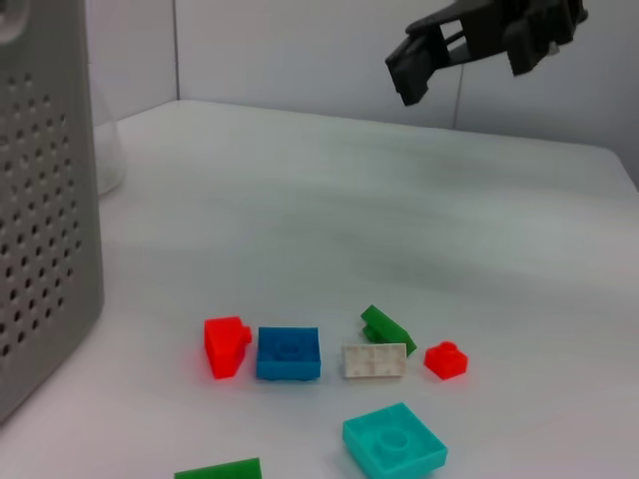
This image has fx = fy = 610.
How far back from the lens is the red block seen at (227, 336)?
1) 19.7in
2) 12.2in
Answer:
2)
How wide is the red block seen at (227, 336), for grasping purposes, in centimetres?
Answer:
2.0cm.
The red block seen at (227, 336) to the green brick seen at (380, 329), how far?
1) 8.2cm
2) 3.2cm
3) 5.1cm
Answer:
1)
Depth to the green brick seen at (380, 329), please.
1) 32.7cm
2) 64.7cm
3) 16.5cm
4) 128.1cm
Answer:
1)
